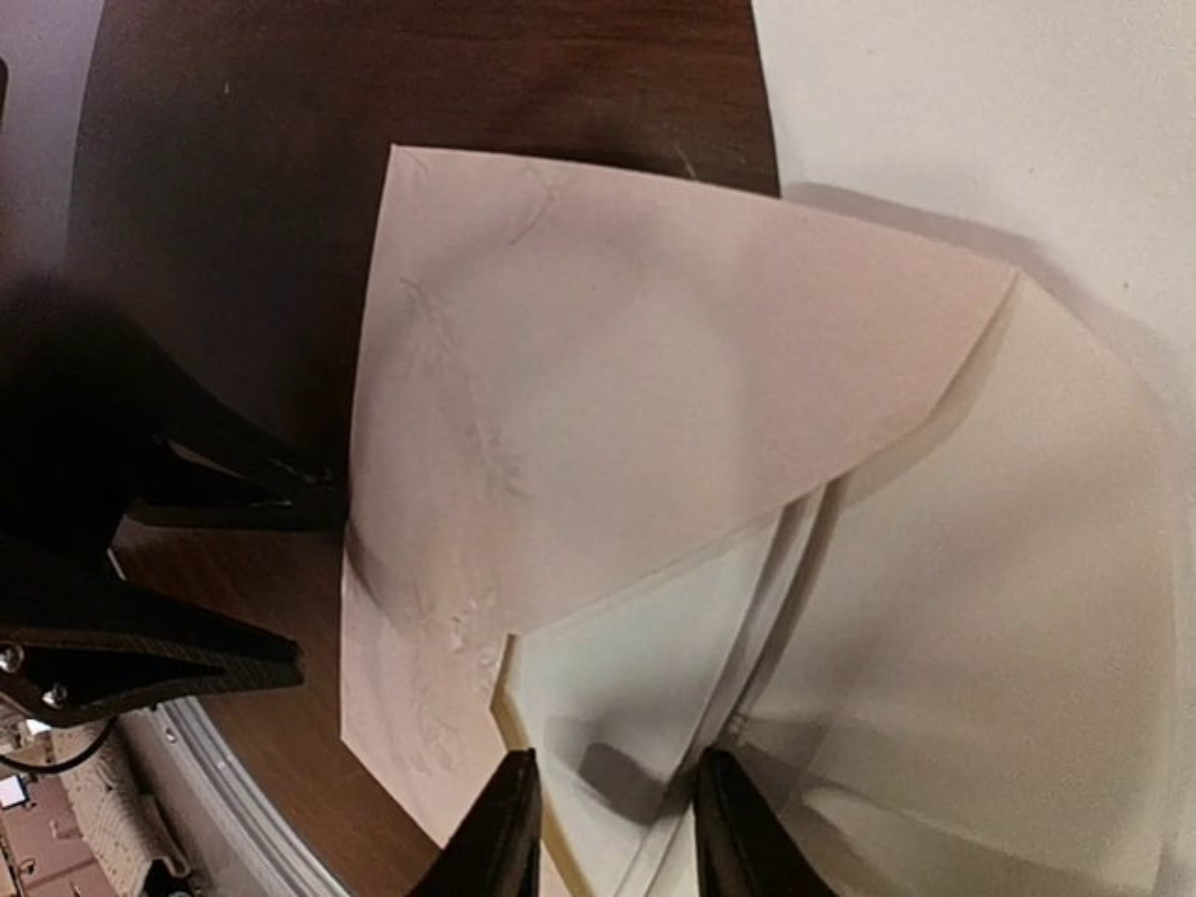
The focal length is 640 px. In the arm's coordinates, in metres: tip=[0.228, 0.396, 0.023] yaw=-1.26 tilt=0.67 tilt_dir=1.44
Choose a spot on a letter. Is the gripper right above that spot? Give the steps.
Letter: at (636, 711)
Going straight down, the gripper lands at: (634, 768)
Error right in the picture ≈ 0.000 m
Error up in the picture ≈ 0.012 m
Picture right, in the arm's axes = (cos(yaw), sin(yaw)) = (cos(-1.26), sin(-1.26)) = (0.306, -0.952)
Picture up, in the arm's axes = (-sin(yaw), cos(yaw)) = (0.952, 0.306)
Move = error right × picture right + error up × picture up = 0.000 × (0.306, -0.952) + 0.012 × (0.952, 0.306) = (0.011, 0.004) m
Target = tip + move = (0.228, 0.396) + (0.011, 0.004) = (0.239, 0.400) m
Length of the move = √(0.011² + 0.004²) = 0.012 m
Lined up (within 0.02 m)? 0.012 < 0.02, so yes
